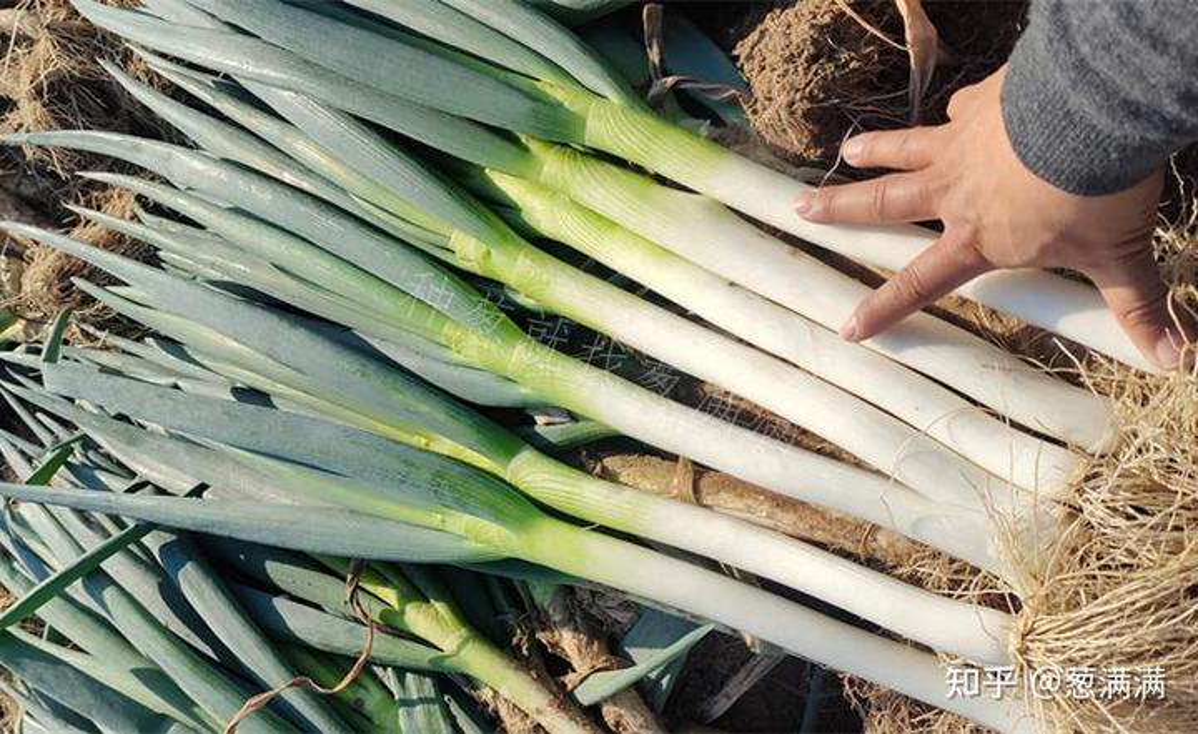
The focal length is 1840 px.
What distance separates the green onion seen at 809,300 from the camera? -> 91.1 cm
